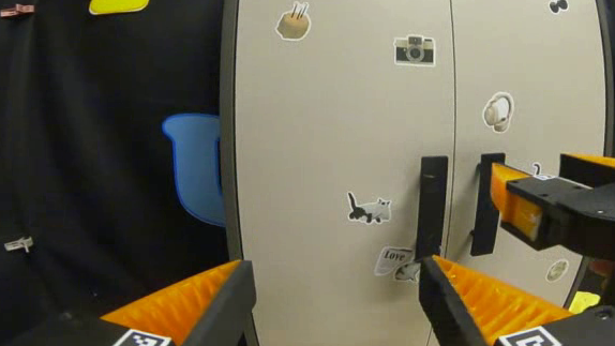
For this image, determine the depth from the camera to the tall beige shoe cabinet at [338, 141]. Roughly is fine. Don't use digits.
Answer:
thirty-seven centimetres
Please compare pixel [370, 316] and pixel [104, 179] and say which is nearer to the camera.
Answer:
pixel [370, 316]
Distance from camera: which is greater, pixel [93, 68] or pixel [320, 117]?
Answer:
pixel [93, 68]
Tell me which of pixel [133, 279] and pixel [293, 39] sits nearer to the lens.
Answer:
pixel [293, 39]
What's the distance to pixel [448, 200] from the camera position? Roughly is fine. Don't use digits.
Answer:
thirty-nine centimetres
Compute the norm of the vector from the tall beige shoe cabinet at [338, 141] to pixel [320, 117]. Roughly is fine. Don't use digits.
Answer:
four centimetres
